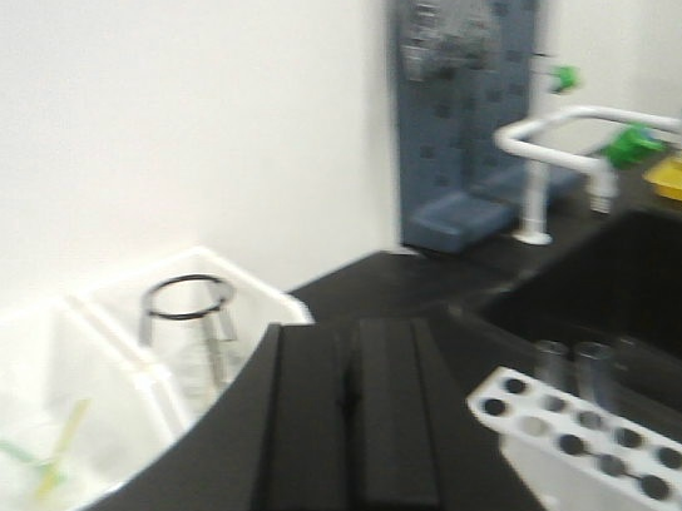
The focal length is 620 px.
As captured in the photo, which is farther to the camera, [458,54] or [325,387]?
[458,54]

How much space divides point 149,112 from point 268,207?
0.671 feet

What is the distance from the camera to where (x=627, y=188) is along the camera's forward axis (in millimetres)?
1152

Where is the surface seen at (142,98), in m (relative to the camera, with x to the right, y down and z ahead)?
(-0.203, -0.161, 0.624)

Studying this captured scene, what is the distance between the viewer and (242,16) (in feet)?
2.217

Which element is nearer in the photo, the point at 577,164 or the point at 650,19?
the point at 577,164

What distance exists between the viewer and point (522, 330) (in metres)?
0.891

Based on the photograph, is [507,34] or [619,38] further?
[619,38]

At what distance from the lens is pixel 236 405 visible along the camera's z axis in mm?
95

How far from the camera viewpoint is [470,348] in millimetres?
730

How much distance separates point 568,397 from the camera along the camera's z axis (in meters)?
0.502

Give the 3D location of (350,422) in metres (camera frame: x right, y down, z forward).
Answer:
(0.001, 0.025, 0.095)

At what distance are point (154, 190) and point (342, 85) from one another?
0.295 meters

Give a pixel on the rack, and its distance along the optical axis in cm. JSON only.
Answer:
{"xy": [624, 454], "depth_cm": 44.7}

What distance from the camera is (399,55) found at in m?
0.829

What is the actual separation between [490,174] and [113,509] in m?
1.060

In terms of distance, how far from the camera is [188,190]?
2.288ft

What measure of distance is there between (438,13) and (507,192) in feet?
1.194
